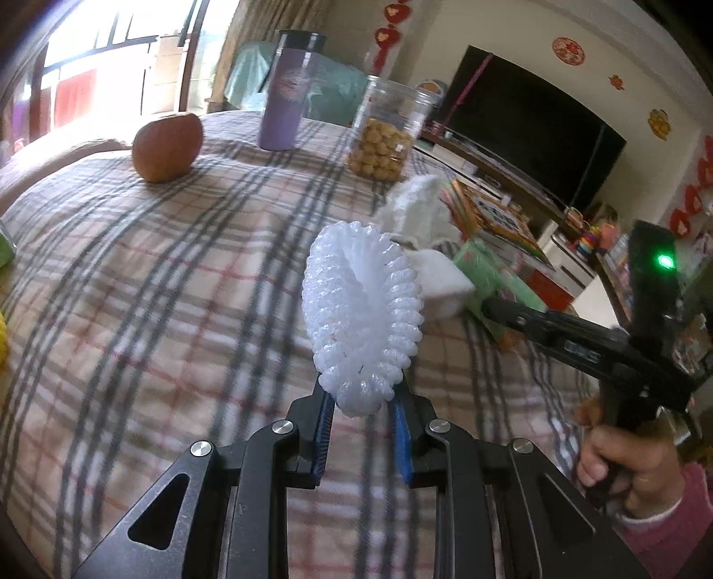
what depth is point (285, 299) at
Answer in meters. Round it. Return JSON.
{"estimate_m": 0.17}

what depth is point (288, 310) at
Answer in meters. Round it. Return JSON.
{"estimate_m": 0.16}

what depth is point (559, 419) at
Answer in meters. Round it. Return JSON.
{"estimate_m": 0.17}

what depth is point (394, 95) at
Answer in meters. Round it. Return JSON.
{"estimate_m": 0.29}

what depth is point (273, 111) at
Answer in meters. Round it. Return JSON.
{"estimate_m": 0.30}

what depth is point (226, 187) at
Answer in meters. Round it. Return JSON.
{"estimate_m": 0.25}

